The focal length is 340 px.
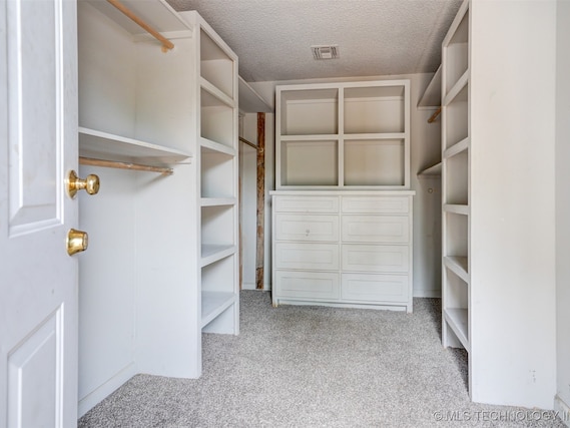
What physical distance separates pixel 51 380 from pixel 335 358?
1.63 metres

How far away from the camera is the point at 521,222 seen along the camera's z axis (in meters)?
1.51

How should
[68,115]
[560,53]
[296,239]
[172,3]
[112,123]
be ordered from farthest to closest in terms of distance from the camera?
[296,239], [172,3], [112,123], [560,53], [68,115]

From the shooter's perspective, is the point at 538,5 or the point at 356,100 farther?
the point at 356,100

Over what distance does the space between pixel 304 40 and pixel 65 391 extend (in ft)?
8.28

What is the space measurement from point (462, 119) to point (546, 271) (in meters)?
1.07

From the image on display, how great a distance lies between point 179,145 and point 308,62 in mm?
1668

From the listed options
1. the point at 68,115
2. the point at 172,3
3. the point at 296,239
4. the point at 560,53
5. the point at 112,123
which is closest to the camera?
the point at 68,115

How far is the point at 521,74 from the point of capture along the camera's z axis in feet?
4.93

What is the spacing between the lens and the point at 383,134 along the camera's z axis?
2992mm

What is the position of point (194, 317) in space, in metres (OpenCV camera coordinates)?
(-0.48, 0.55, 1.83)

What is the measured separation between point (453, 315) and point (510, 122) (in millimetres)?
1138

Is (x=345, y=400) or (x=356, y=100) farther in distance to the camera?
(x=356, y=100)

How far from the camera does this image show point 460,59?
2063 mm

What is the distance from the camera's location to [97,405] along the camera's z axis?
5.26ft

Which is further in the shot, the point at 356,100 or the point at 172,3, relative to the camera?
the point at 356,100

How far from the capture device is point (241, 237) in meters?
3.70

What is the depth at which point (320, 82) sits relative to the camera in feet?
11.4

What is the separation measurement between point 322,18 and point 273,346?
84.4 inches

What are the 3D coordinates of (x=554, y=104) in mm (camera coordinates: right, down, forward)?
(1186, -480, 1462)

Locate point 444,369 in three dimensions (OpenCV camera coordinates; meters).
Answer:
(0.89, 0.86, 1.87)

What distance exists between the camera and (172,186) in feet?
6.04

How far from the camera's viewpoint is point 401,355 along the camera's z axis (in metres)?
2.05
